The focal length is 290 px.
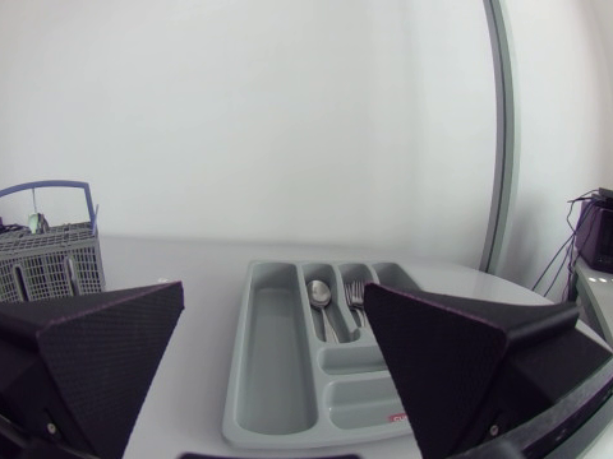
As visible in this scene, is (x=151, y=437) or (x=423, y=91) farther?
(x=423, y=91)

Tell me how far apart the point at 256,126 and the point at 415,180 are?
485 millimetres

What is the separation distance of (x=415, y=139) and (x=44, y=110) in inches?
48.78

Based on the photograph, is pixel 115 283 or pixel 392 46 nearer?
pixel 115 283

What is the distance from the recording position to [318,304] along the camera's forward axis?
1.536 feet

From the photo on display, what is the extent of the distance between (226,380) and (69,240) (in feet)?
1.094

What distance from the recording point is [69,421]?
1.46 inches

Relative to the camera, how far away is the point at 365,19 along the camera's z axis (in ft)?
2.215

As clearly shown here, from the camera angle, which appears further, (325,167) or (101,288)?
(325,167)

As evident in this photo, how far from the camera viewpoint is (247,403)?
0.854 ft

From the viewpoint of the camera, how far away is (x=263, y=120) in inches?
28.85

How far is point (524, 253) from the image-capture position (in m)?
0.910

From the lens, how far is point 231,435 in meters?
0.190

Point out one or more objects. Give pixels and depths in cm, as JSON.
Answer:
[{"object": "basket", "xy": [46, 260], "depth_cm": 31.9}, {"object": "organizer", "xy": [268, 364], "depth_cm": 33.1}]

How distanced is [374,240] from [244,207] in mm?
392

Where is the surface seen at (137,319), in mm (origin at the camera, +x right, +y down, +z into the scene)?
(-49, 27, 72)

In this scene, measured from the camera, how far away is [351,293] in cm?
50.1

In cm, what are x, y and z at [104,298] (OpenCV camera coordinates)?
(-5.5, 2.0, 6.4)
